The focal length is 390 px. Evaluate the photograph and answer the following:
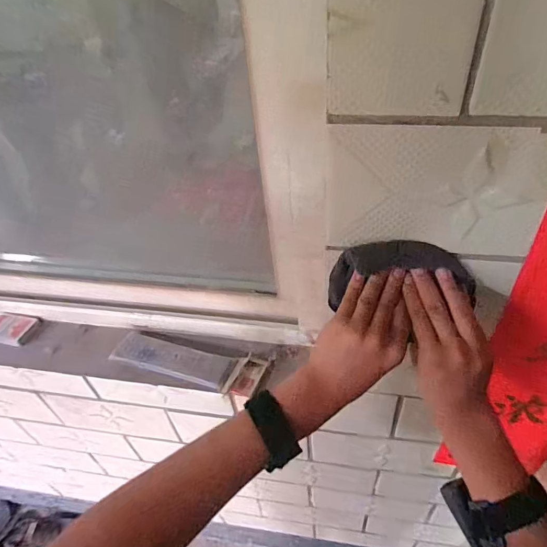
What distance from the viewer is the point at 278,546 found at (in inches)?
50.96

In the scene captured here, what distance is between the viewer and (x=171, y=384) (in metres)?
0.689

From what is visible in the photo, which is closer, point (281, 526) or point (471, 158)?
point (471, 158)

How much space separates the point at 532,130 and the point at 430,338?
19.2 cm

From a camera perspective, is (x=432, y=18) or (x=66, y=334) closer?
(x=432, y=18)

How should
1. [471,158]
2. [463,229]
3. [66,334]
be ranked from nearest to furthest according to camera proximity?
[471,158], [463,229], [66,334]

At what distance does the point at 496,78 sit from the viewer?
26.9cm

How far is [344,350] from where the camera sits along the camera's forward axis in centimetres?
34.9

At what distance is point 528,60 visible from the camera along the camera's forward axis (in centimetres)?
25.8

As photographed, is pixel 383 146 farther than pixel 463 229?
No

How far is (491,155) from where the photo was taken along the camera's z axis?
0.306m

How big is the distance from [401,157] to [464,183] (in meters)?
0.061

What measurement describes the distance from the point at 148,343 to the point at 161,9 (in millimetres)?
1707

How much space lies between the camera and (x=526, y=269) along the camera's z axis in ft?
1.215

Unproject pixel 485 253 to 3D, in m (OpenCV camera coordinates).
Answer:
(0.210, -0.020, 0.369)

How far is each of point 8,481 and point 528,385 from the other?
139.7 centimetres

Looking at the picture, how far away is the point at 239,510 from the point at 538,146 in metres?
1.183

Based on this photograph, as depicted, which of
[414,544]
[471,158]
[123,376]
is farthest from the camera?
[414,544]

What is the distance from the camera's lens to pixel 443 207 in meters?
0.349

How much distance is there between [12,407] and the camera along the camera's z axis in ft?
2.865

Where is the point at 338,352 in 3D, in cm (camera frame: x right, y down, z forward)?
(6.0, 7.1, 35.3)

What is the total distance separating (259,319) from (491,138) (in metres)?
0.513

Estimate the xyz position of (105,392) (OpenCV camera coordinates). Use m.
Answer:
(-0.299, 0.212, 0.742)
